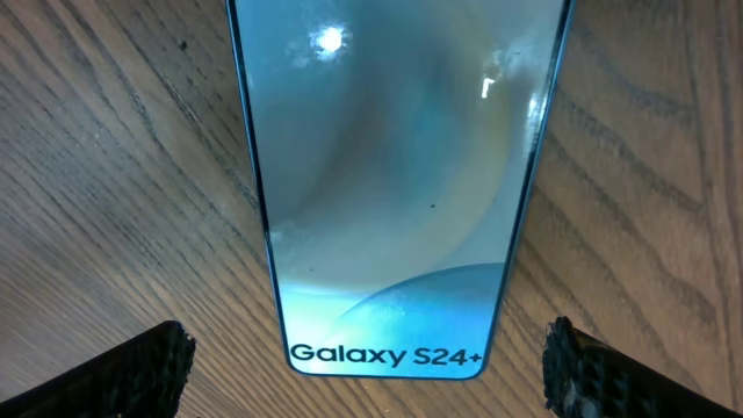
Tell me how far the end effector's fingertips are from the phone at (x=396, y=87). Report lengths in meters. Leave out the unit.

0.063

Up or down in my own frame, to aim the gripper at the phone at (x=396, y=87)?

up

